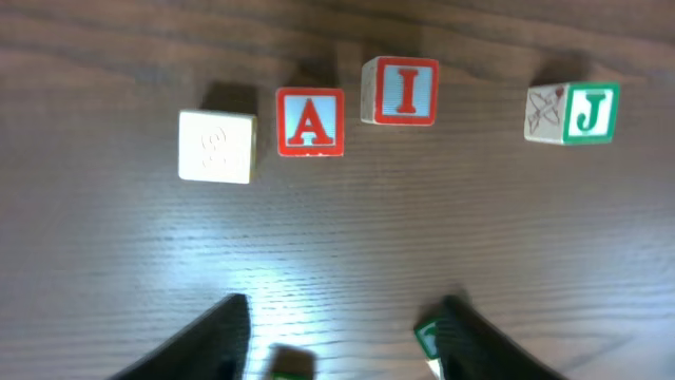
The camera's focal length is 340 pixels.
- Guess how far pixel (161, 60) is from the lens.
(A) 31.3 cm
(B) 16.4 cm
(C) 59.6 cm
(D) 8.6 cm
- B
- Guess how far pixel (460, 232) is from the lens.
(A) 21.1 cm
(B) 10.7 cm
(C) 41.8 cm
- A
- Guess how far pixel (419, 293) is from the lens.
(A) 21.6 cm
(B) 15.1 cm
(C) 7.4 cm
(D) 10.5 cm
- A
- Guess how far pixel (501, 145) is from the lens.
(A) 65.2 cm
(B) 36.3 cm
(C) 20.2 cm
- C
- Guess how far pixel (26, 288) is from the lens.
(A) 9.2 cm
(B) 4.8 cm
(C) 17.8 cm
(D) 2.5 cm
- C
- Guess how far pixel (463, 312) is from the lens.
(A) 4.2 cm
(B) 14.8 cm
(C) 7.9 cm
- C
